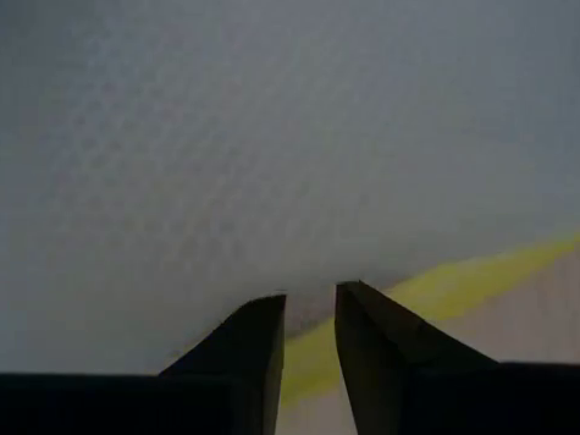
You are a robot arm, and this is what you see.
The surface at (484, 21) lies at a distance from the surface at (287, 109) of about 8.3 cm.
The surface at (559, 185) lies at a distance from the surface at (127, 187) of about 15.6 cm.
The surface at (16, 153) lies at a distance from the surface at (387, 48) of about 13.7 cm.
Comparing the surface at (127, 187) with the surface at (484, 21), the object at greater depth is the surface at (484, 21).
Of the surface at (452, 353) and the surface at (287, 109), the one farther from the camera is the surface at (287, 109).
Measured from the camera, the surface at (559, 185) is 15.1 cm away.
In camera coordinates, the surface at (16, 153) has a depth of 12.8 cm.
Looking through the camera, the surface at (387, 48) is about 14.8 cm away.
